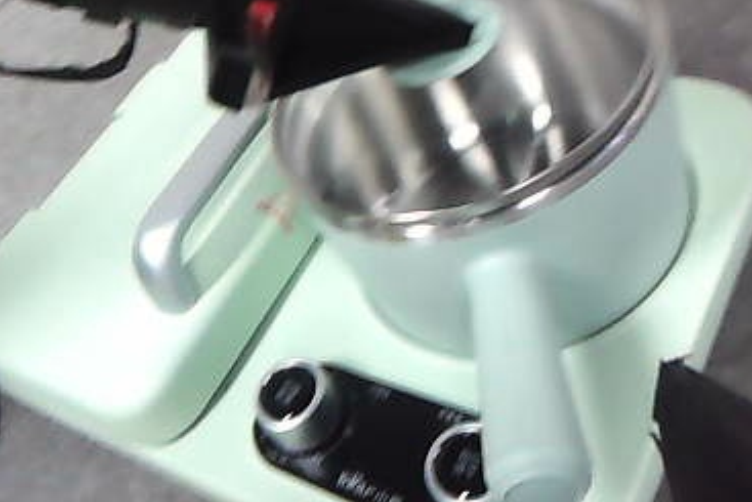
Question: The lid at (429, 146): how far in front of the fingers, along the direction the hand points (cm)? Round it. Answer in JSON.
Answer: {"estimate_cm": 26}

Question: how far left or right do the fingers have to go to be in line with the lid at (429, 146)
Answer in cm. Round it. Answer in JSON. Use signs: + is right.
Answer: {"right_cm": 4}

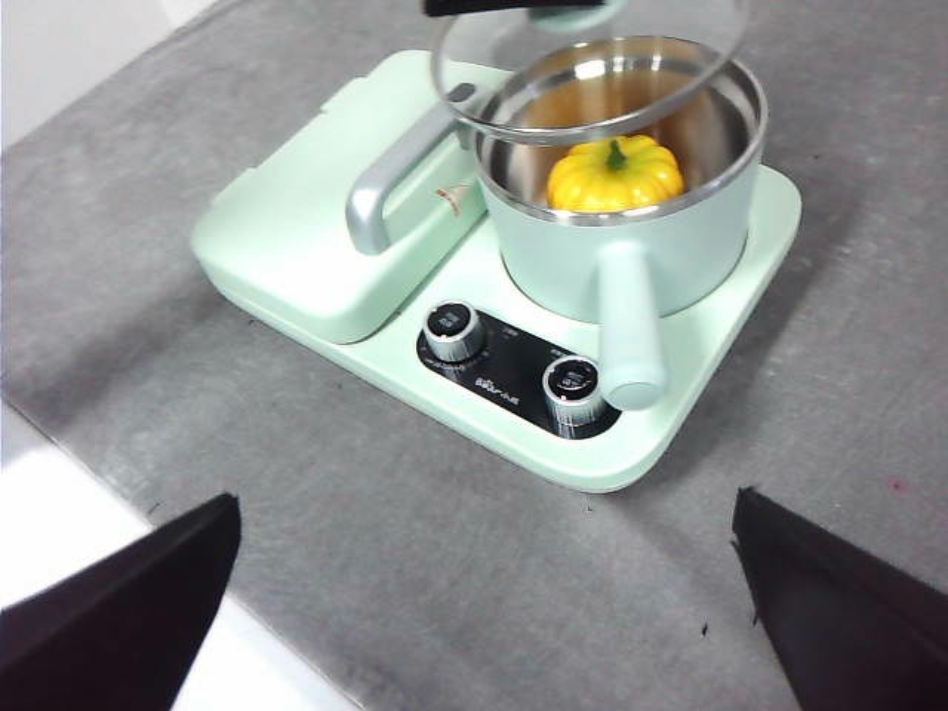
Question: The lid: how far in front of the fingers, along the direction the hand points (cm)? Round it. Answer in JSON.
Answer: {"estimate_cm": 32}

Question: how far left or right do the fingers have to go to be in line with the pumpkin
Answer in cm. Round it. Answer in JSON. Use signs: + is right.
Answer: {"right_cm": 8}

